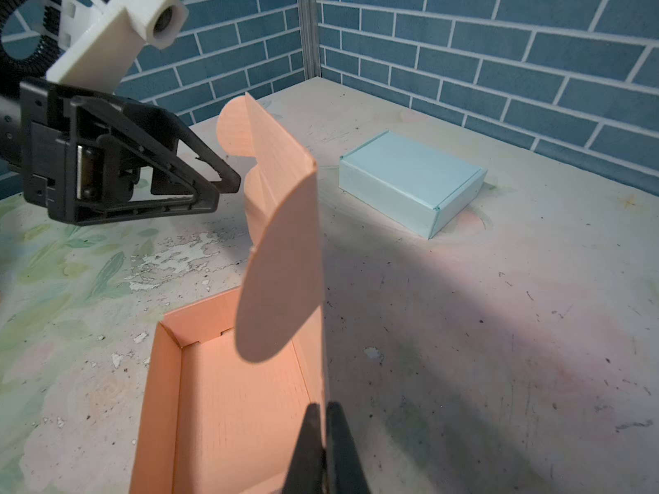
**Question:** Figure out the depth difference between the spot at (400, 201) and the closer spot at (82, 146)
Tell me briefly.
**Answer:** Approximately 18.7 cm.

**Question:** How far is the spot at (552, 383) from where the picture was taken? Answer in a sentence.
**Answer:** I'd say 22.5 cm.

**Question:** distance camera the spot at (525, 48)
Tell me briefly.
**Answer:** Somewhere near 42.9 cm.

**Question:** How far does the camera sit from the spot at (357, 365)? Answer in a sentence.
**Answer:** It's 24.0 cm away.

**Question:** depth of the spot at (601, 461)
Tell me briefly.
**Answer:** Around 19.1 cm.

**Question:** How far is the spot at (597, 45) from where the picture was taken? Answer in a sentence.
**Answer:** I'd say 37.3 cm.

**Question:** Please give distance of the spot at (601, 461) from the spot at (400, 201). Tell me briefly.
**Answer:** Looks like 25.8 cm.

